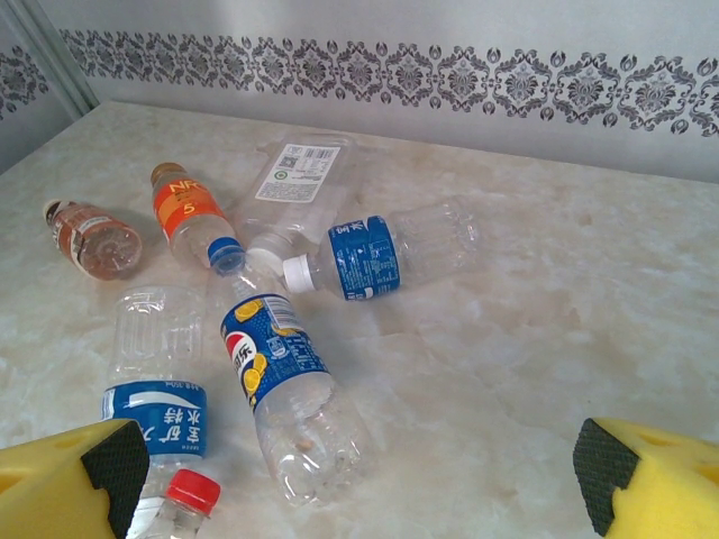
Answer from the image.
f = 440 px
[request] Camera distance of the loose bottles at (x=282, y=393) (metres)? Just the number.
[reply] 0.270
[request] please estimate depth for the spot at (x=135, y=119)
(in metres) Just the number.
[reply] 0.660
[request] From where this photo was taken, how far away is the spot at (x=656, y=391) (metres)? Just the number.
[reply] 0.298
